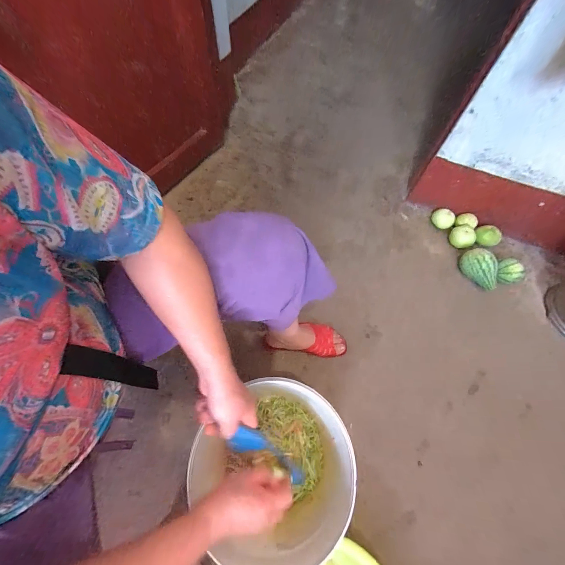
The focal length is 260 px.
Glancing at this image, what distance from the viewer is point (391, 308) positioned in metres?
0.801

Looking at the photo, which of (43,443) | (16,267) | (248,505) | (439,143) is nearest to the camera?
(16,267)

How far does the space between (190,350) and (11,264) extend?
0.195 meters

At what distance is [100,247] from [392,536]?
2.528 feet

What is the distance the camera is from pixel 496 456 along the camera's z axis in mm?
642

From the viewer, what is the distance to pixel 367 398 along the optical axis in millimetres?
685

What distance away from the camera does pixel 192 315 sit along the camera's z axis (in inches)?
13.18

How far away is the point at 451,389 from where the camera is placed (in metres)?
0.700

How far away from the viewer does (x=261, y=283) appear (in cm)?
38.5

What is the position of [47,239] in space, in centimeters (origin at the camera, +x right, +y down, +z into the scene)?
(-17.5, -3.2, 19.6)

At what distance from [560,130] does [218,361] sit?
0.935 meters

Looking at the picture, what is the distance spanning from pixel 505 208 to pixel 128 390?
1225 mm

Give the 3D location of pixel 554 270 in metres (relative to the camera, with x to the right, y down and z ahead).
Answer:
(0.915, -0.041, 0.884)

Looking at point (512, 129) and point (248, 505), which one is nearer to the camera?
point (248, 505)

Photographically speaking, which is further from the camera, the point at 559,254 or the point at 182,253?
the point at 559,254

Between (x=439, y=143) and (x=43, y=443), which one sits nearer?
(x=43, y=443)

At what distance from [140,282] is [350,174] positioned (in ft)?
3.231

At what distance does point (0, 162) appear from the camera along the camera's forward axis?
0.151 meters

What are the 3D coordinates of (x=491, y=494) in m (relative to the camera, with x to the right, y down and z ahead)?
(0.481, 0.487, 0.606)

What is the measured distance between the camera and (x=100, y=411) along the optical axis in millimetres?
330

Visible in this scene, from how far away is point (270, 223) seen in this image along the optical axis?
0.353 m

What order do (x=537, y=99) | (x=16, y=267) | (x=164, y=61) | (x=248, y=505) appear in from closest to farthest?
(x=16, y=267) → (x=248, y=505) → (x=164, y=61) → (x=537, y=99)

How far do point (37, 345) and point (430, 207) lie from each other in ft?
3.578
